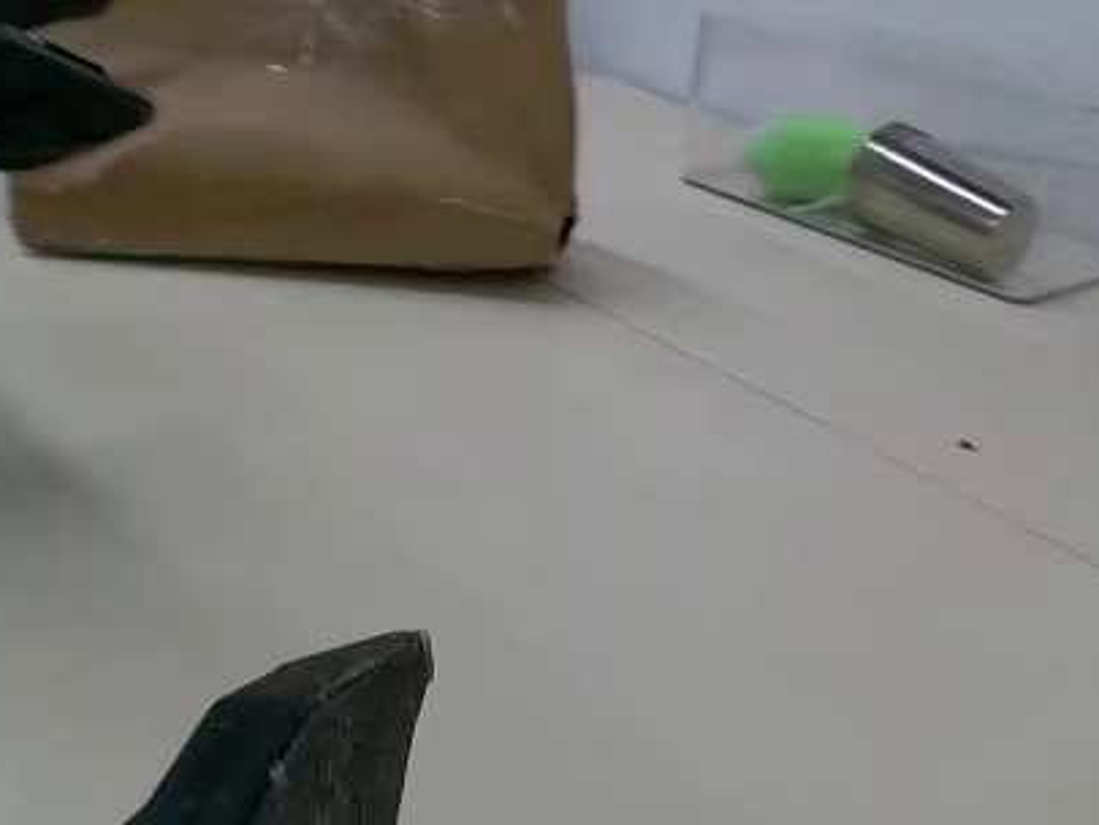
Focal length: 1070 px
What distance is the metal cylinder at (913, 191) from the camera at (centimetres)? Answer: 54.4 cm.
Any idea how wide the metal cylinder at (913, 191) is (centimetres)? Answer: Best guess: 4.9 cm.
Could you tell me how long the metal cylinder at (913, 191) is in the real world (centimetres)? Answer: Around 10.3 cm, longest side.
